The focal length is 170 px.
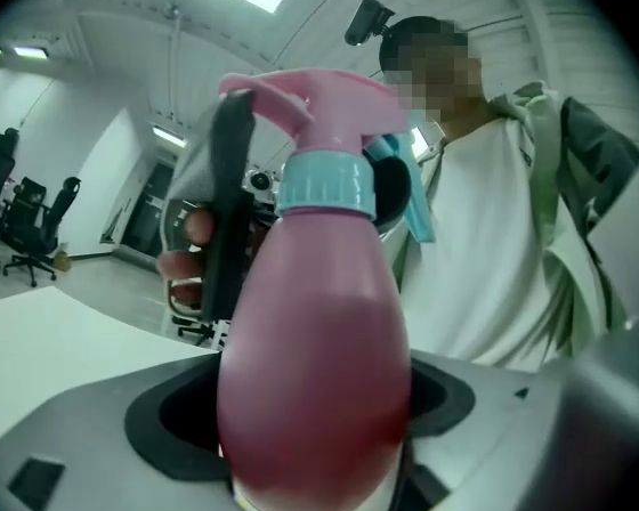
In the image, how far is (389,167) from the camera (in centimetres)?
8.9

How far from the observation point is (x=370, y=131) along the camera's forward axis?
0.222ft

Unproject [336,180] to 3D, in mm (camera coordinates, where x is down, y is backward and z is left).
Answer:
(-27, -61, -6)

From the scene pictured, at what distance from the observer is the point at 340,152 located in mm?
62

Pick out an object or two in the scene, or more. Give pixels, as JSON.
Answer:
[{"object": "pink spray bottle", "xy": [320, 376]}]

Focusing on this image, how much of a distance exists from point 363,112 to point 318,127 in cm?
2.3

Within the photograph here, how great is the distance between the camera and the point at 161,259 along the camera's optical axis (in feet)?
0.240

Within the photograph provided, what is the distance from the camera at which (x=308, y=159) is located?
0.062 meters

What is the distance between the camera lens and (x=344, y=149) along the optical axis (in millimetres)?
62

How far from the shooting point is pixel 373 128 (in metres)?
0.067

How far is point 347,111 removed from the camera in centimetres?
6.4

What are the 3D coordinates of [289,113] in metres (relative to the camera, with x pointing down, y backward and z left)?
(-0.060, -0.061, 0.012)
